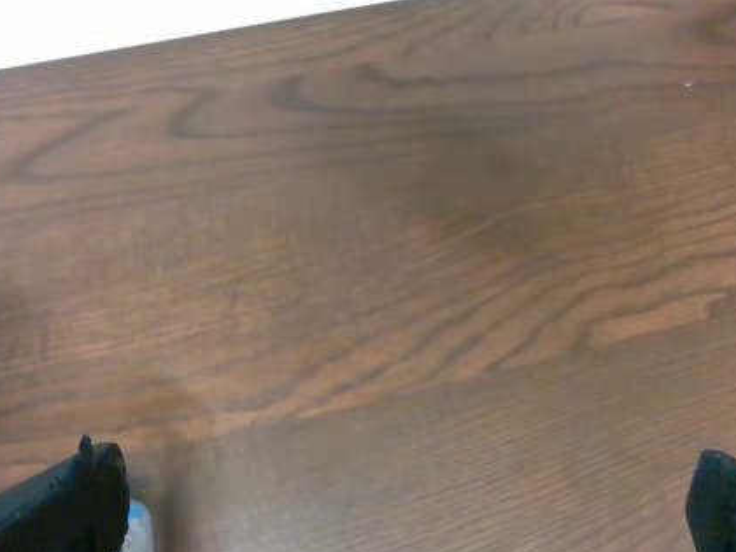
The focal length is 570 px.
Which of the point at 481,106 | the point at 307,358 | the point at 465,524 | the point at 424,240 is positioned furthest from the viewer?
the point at 481,106

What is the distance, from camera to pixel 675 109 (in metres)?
0.48

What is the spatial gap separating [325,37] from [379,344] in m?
0.28

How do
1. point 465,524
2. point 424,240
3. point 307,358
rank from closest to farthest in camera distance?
point 465,524 → point 307,358 → point 424,240

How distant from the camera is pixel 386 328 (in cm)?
42.6

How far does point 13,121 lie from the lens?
19.51 inches

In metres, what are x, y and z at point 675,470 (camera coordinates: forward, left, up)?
(0.385, -0.218, -0.138)

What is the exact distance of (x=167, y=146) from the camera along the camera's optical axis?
0.48 metres

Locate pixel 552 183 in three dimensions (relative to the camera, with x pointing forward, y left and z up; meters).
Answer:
(0.463, -0.153, 0.077)

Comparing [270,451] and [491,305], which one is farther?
[491,305]

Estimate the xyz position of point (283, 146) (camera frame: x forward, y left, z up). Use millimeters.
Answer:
(481, 70, 108)

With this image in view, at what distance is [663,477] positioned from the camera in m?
0.38

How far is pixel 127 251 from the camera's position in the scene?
0.45 m

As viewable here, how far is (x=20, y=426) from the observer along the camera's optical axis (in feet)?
1.35

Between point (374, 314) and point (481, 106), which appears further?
point (481, 106)

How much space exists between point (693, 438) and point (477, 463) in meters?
0.16

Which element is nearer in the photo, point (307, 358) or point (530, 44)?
point (307, 358)

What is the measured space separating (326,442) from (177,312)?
149 millimetres

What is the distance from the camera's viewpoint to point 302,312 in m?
0.43

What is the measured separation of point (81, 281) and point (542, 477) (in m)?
0.37

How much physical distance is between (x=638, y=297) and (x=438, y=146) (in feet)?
0.66

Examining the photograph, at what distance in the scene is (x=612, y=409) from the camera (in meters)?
0.40

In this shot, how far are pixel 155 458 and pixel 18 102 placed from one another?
0.33 metres
